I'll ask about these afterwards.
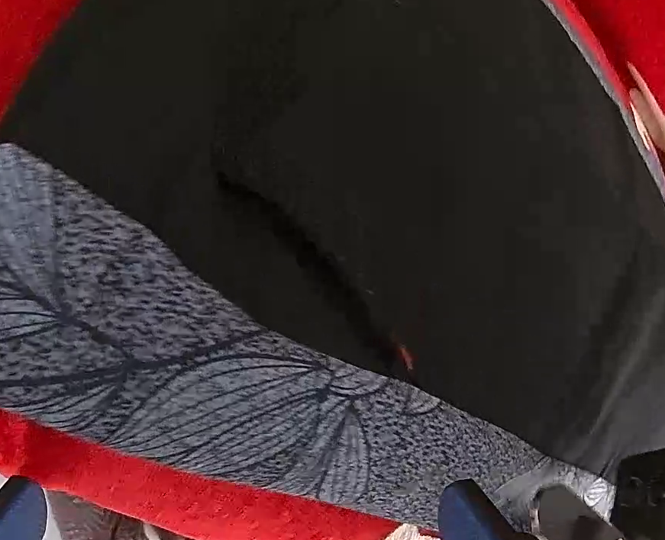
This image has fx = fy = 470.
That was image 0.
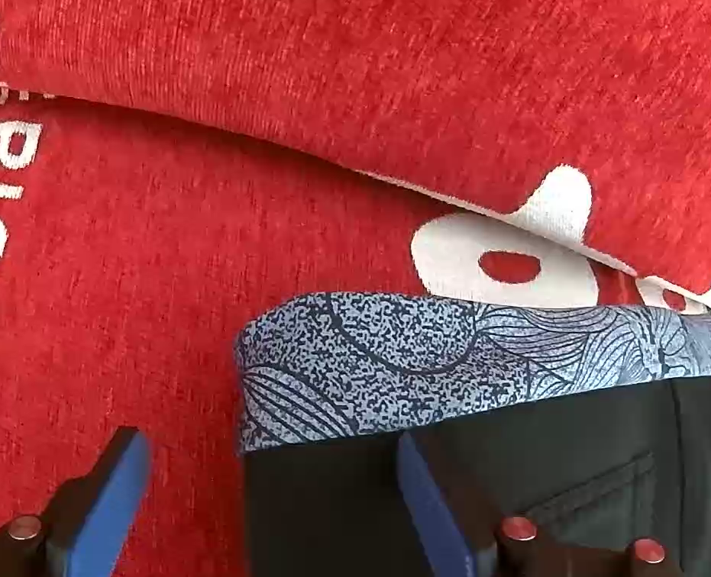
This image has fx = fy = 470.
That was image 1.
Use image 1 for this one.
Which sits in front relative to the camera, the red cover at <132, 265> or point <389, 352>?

point <389, 352>

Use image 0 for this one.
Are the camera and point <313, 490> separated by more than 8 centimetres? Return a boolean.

true

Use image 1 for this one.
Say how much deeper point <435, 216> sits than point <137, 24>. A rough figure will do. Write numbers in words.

ten centimetres

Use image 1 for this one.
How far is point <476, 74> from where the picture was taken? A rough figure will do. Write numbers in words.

sixteen centimetres

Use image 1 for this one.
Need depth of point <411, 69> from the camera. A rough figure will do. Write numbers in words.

fifteen centimetres

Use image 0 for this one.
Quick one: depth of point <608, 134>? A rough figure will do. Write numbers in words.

twenty-seven centimetres

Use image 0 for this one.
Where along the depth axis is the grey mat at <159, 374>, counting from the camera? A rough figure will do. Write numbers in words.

ten centimetres

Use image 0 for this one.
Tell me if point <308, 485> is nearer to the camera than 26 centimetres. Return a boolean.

true

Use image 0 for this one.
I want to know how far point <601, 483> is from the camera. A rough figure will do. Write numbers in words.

twenty-five centimetres

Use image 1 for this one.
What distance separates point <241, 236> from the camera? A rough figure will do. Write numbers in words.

nineteen centimetres

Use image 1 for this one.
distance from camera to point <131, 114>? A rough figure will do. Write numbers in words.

eighteen centimetres

